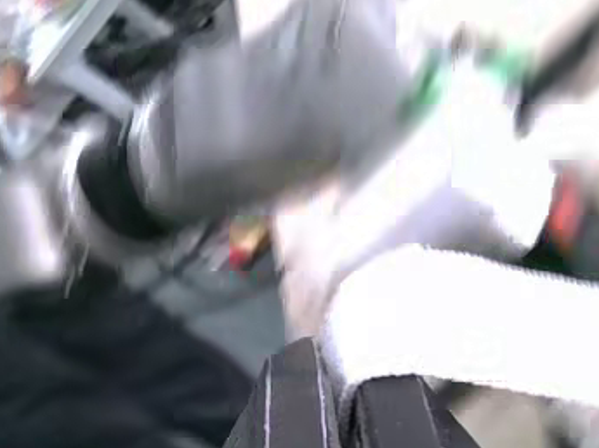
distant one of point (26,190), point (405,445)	point (26,190)
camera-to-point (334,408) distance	7 centimetres
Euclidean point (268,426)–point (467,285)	3 centimetres
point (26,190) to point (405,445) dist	28 centimetres
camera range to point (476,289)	8 centimetres
